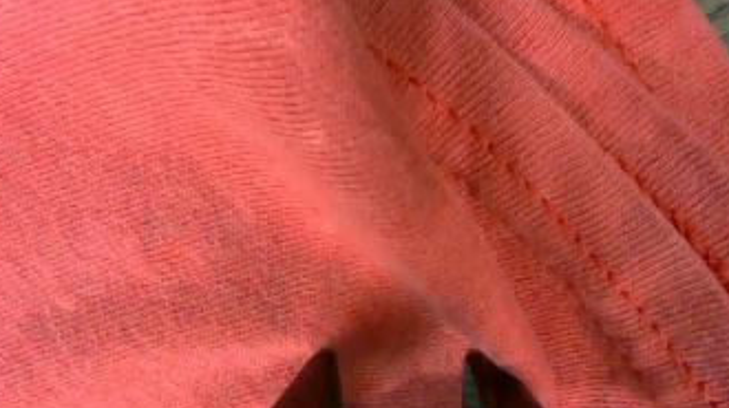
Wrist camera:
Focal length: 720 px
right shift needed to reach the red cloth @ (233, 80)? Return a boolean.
false
